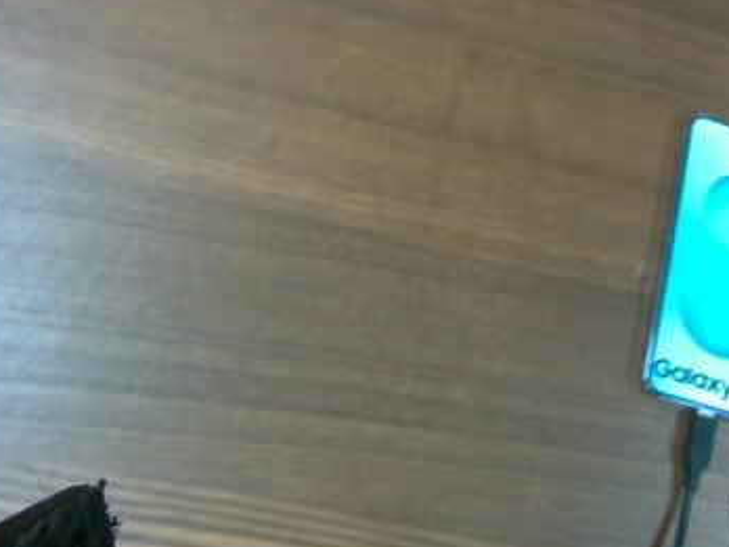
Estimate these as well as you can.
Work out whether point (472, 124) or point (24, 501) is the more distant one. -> Point (472, 124).
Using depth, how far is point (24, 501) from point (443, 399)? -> About 16.5 cm.
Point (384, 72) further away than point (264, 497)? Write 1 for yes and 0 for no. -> 1
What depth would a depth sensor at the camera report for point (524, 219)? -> About 31.5 cm.
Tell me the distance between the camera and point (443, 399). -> About 29.2 cm.
